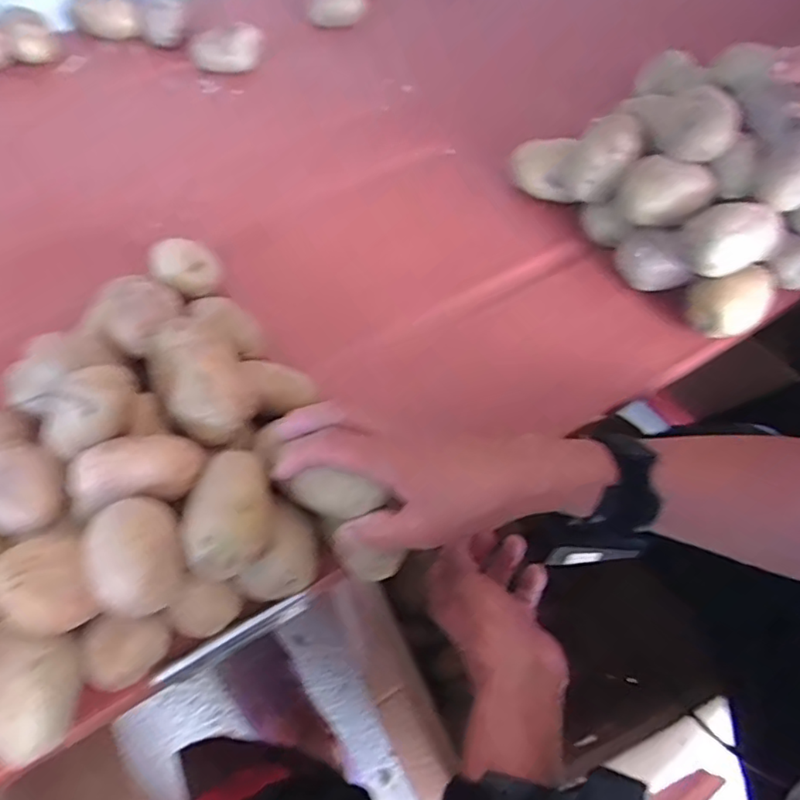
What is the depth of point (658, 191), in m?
0.478
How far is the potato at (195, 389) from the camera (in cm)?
40.7
